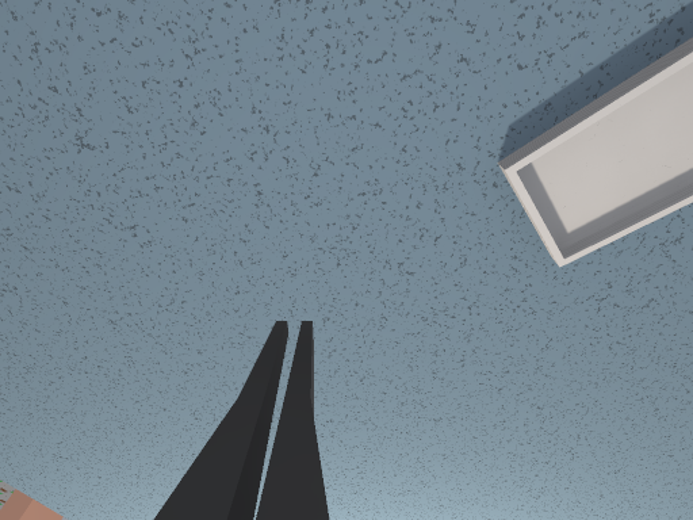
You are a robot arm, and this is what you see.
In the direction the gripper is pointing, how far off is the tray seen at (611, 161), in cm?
9.2cm

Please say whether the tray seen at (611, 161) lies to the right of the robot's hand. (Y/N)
Y

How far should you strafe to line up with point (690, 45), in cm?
15.7cm right

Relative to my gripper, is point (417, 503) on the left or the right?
right

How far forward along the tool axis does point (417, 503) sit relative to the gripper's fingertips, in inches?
4.8in

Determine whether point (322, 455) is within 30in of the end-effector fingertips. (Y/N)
Y

